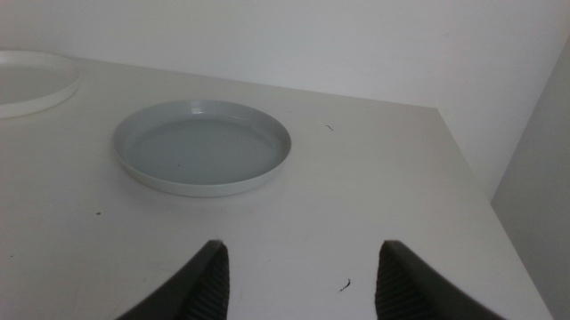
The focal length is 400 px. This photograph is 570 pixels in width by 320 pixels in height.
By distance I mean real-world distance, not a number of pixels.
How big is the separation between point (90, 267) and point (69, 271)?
0.014m

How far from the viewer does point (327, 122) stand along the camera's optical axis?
0.545m

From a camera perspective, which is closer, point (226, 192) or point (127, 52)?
point (226, 192)

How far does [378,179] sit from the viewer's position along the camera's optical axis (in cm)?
43.7

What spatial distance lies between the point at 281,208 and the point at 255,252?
0.208 feet

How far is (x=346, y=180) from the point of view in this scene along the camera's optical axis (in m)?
0.426

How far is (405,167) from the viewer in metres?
0.465

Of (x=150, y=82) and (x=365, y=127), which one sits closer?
(x=365, y=127)

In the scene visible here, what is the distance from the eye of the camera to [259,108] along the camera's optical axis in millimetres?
555

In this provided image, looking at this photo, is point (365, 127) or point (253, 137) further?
point (365, 127)

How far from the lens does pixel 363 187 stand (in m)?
0.420

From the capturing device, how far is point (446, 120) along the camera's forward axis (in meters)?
0.637

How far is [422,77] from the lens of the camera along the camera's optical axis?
0.603m

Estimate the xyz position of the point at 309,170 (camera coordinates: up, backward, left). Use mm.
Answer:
(-12, -435, -26)

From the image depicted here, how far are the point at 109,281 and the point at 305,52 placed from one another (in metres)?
0.426

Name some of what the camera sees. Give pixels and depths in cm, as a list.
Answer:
- grey bowl (203, 144): 45.2 cm

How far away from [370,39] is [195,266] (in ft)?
1.781

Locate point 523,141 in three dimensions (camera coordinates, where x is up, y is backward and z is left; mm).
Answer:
(27, -634, -372)
